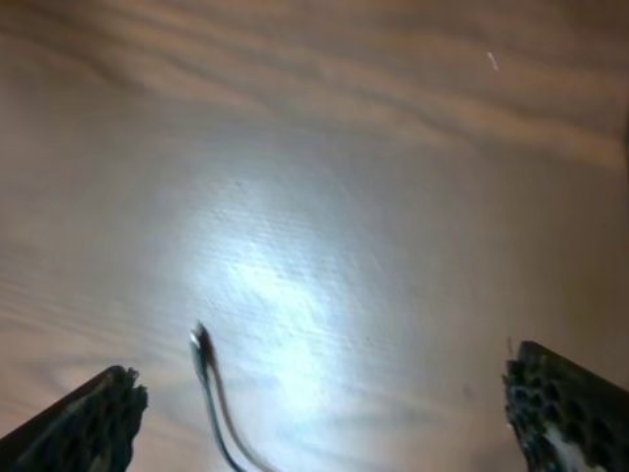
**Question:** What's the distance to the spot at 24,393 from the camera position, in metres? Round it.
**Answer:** About 0.33 m

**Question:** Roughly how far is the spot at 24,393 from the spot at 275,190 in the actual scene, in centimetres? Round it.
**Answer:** About 27 cm

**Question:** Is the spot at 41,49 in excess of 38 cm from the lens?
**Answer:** No

